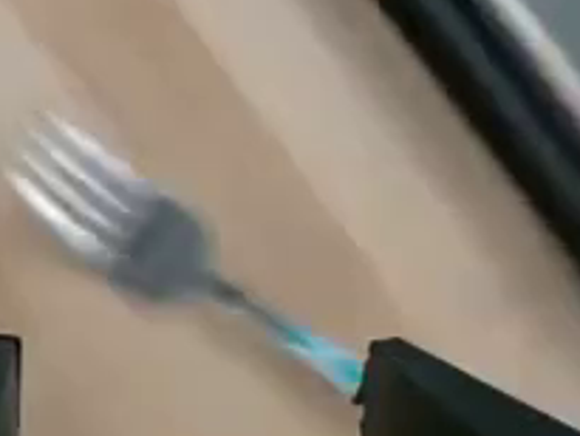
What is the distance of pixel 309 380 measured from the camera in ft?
0.918

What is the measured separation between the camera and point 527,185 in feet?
1.010

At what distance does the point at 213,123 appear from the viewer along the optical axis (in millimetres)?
281

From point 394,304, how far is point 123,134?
97 millimetres

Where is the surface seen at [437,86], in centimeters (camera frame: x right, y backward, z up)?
(4.5, -30.9, 4.2)

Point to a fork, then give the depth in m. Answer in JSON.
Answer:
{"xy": [145, 236], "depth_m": 0.266}

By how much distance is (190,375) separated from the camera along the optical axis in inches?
10.54

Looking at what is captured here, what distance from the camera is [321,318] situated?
0.920ft

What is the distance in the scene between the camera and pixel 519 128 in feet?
0.982

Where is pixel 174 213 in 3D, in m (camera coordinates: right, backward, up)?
(-0.035, -0.270, 0.001)

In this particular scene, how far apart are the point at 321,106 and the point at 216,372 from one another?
89mm

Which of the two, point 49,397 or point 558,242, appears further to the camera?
point 558,242

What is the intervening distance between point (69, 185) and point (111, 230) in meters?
0.018

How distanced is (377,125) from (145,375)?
10.7 cm

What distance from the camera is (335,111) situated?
29.5 centimetres

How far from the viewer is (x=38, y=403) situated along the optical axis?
258 millimetres
